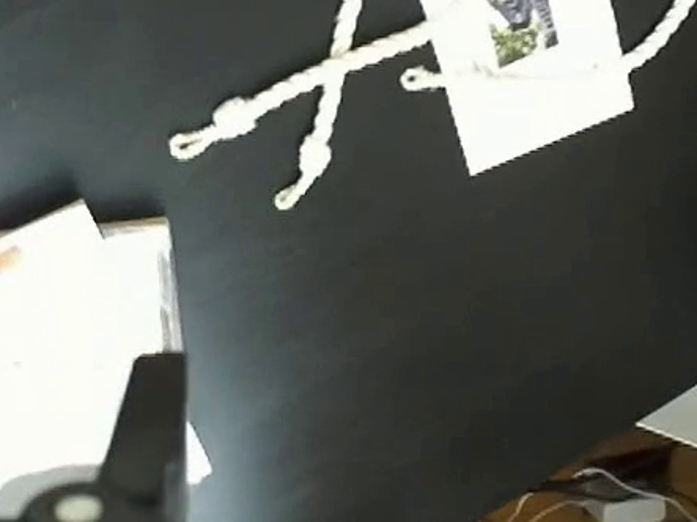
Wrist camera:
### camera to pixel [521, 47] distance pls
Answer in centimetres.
78.4 centimetres

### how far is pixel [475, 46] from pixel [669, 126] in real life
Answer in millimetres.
164 millimetres

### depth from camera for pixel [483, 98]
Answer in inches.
30.8 inches

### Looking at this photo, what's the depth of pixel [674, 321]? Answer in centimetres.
88.0 centimetres

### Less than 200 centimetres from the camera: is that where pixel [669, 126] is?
Yes

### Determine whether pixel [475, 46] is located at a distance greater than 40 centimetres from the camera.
Yes

